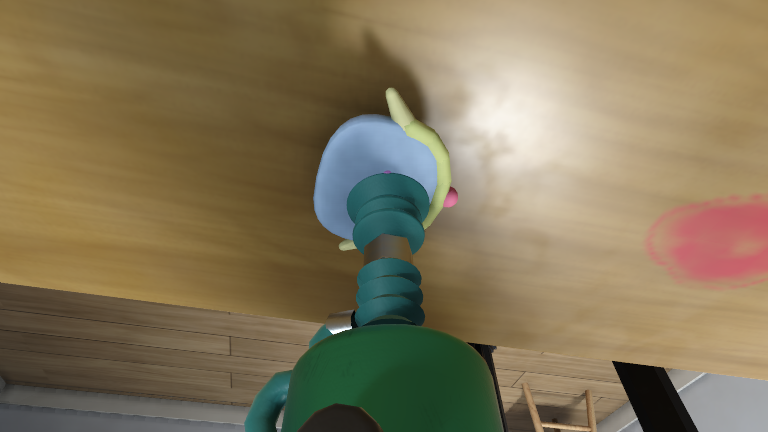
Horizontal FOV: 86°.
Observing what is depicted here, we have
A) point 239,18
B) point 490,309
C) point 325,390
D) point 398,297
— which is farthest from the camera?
point 490,309

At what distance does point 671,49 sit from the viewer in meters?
0.115

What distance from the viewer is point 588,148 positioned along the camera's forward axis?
13.7 centimetres

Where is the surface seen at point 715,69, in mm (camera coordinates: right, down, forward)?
(95, -42, 119)

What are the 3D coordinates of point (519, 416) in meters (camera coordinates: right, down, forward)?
(0.661, 0.977, 2.020)

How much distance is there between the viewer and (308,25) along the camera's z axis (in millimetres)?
111

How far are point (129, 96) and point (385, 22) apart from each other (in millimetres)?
79

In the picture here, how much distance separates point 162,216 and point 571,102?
0.148m

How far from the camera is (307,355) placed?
74mm

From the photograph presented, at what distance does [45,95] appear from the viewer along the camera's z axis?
12.4cm

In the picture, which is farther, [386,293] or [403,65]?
[403,65]

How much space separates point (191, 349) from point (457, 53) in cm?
177.3

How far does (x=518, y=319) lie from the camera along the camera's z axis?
200 millimetres

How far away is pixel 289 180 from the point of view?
145 mm

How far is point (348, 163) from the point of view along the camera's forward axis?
0.114 meters

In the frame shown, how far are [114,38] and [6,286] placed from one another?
172.2 cm

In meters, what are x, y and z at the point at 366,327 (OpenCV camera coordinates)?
(-0.003, 0.019, 0.072)

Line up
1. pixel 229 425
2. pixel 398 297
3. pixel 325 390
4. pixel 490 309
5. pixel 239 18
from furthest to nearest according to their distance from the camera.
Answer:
1. pixel 229 425
2. pixel 490 309
3. pixel 239 18
4. pixel 398 297
5. pixel 325 390

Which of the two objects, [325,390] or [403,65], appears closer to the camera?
[325,390]

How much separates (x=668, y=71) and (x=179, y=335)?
1728 millimetres

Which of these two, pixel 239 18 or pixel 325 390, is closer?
pixel 325 390

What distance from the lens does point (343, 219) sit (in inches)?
5.05

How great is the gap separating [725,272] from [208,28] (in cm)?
21.7
